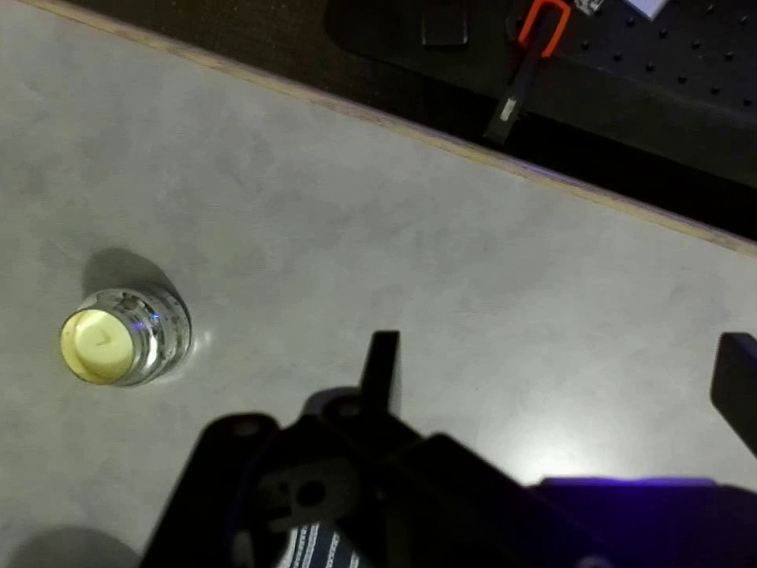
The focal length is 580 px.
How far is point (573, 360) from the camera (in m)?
0.451
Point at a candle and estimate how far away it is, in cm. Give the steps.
Location: (97, 348)
Edges: (97, 309), (97, 383)
Apparent size = 383 - 309 = 74 px
Real size ~ 5.6 cm
Distance from the camera = focal length * real size / apparent size = 580 * 5.6 / 74 = 43.9 cm
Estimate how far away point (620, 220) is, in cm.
43.0
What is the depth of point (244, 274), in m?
0.461
